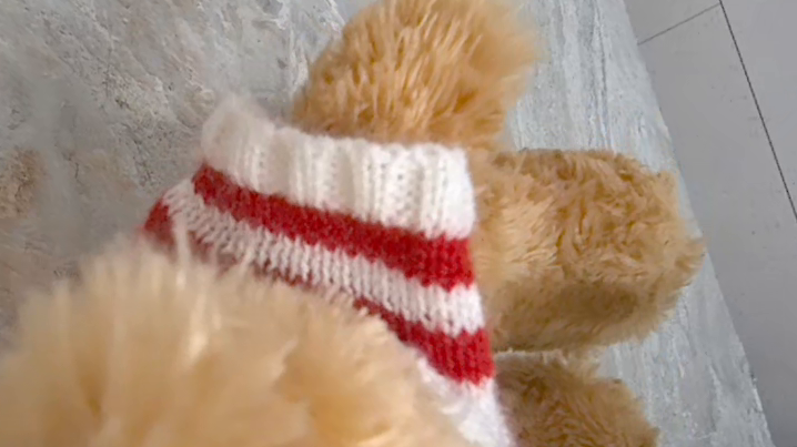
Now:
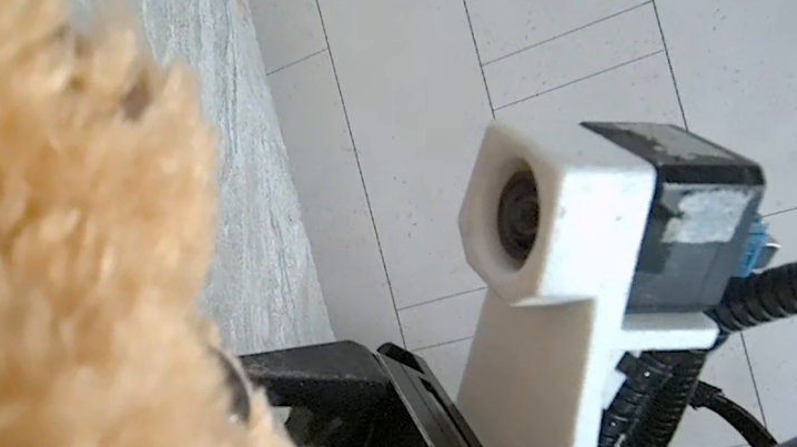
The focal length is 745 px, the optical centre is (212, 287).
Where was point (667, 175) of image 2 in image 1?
moved
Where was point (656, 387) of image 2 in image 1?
moved
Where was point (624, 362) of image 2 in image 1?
moved
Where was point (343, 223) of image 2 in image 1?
[747, 206]
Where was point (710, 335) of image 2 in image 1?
moved
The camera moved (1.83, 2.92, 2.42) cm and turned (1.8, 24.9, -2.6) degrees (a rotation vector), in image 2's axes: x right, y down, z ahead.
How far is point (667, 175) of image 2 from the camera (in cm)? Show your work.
Same point in image 1: it moved, so can't triangulate
Depth ~ 12.9 cm
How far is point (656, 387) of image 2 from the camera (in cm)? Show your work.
Same point in image 1: it moved, so can't triangulate
Depth ~ 16.4 cm
